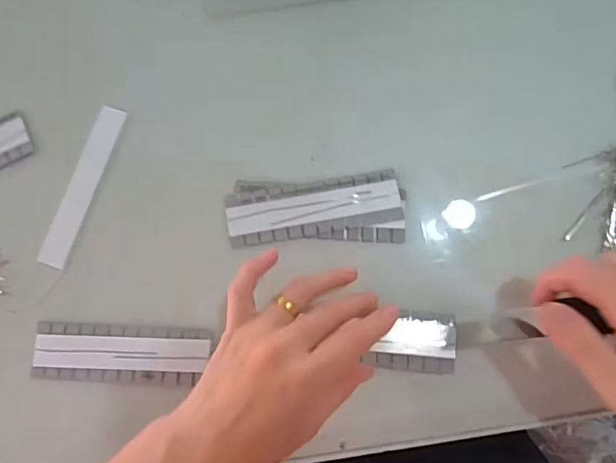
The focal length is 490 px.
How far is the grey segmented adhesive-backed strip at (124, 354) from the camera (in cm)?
34.4
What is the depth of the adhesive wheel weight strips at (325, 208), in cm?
35.6
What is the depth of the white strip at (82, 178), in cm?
36.5
